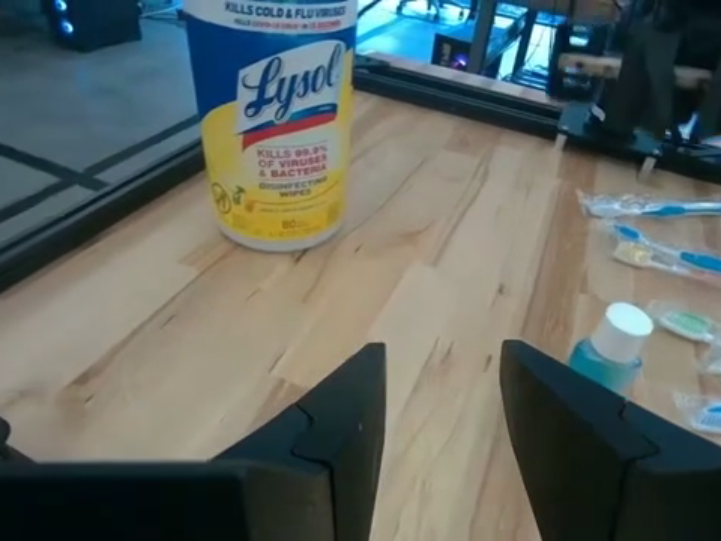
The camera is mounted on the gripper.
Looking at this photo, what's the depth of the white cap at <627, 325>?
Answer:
22.9 centimeters
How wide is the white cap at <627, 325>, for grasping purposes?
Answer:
2.2 centimeters
